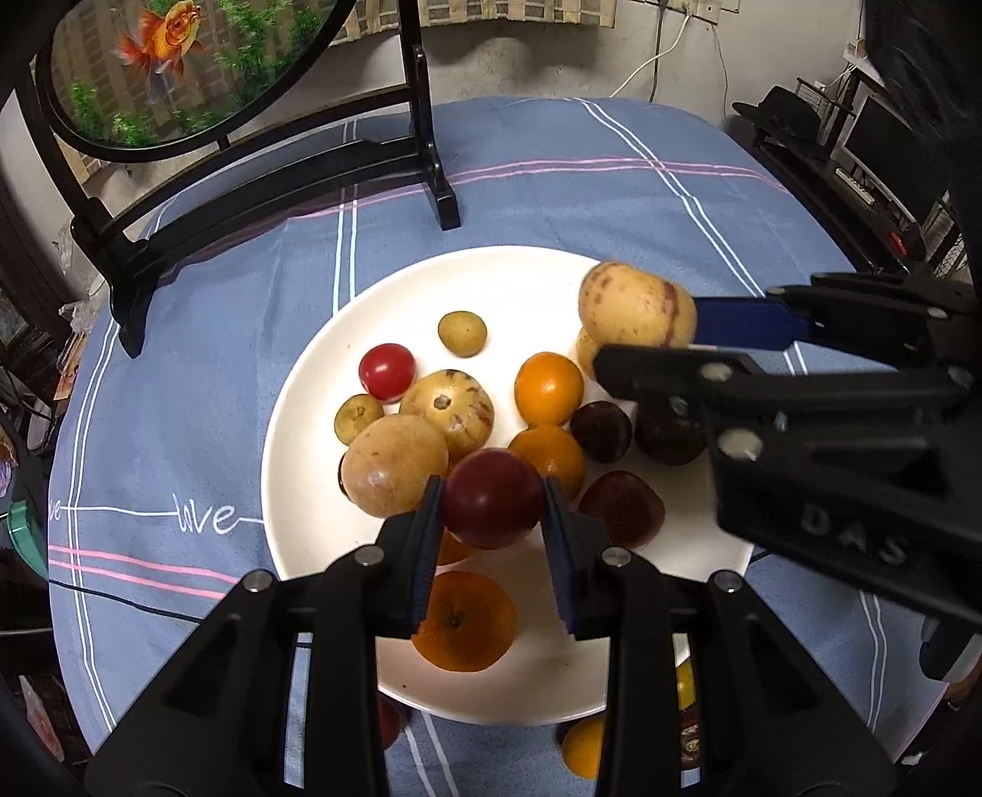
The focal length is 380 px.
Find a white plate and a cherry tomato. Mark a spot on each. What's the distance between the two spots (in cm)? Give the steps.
White plate: pixel (550, 676), depth: about 13.1 cm
Cherry tomato: pixel (386, 372), depth: about 18.8 cm
Difference across the image: about 15.9 cm
Depth difference = 18.8 - 13.1 = 5.7 cm
Straight-line distance = sqrt(difference across the image^2 + depth difference^2) = sqrt(15.9^2 + 5.7^2) = 16.9 cm
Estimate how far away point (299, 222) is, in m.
0.298
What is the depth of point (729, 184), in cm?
30.3
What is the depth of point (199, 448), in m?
0.194
